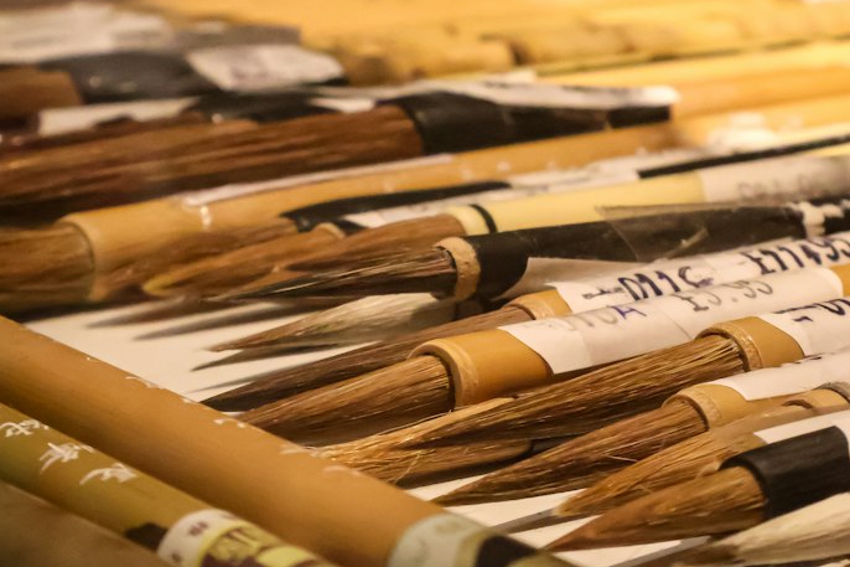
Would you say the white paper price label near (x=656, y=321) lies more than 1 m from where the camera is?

no

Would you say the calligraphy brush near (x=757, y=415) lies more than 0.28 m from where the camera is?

yes

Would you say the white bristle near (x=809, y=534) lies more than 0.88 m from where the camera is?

no

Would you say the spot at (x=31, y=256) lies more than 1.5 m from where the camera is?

no

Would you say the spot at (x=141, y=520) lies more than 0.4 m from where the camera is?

yes

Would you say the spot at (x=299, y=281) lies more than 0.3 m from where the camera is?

yes

